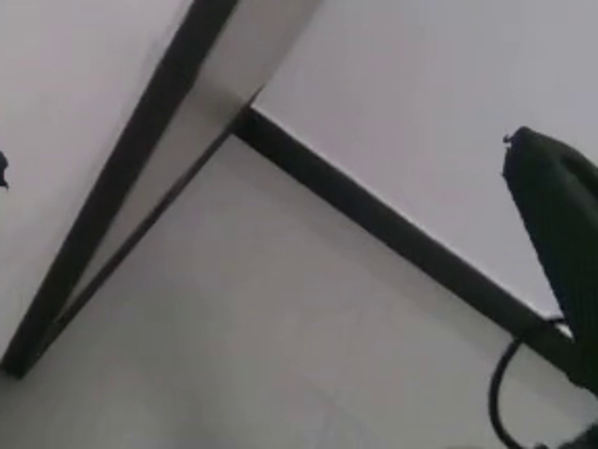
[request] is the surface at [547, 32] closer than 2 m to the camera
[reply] Yes
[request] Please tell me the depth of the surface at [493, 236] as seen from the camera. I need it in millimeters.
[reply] It's roughly 1167 mm from the lens.
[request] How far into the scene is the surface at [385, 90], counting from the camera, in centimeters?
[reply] Depth: 106.6 cm.
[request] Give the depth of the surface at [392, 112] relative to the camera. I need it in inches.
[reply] 42.7 in, roughly.
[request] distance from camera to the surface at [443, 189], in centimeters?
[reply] 113.7 cm, roughly.
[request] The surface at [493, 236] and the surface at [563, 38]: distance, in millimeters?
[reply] roughly 343 mm
